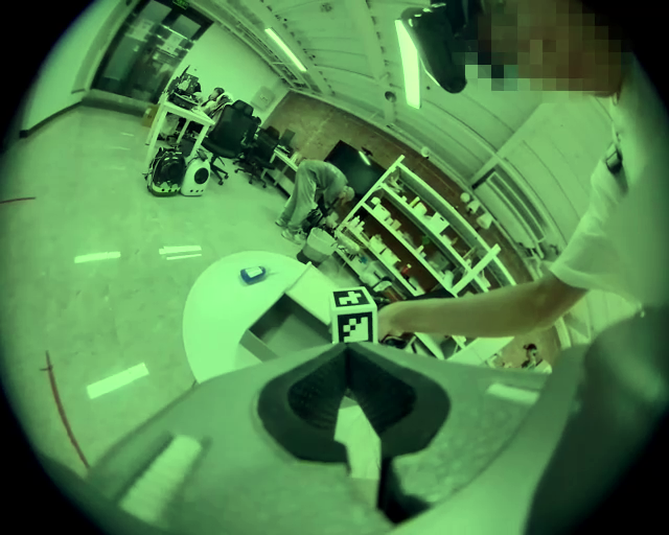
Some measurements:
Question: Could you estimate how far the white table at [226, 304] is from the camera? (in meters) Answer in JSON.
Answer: {"value_m": 0.26}

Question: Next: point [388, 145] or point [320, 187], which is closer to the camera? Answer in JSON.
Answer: {"value": "point [320, 187]"}

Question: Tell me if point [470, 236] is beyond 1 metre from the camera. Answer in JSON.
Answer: {"value": true}

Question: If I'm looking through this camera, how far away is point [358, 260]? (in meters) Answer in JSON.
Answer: {"value_m": 2.55}

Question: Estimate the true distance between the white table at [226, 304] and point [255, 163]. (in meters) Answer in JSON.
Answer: {"value_m": 3.32}

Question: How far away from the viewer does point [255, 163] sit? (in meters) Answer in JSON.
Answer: {"value_m": 2.50}

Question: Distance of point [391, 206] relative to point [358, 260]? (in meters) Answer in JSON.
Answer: {"value_m": 1.17}

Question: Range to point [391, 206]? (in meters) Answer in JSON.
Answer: {"value_m": 2.66}

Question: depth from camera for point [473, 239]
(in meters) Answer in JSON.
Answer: {"value_m": 2.03}

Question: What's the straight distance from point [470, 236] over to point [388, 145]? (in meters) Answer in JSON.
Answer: {"value_m": 2.29}

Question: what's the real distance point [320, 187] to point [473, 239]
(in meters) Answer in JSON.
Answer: {"value_m": 2.42}

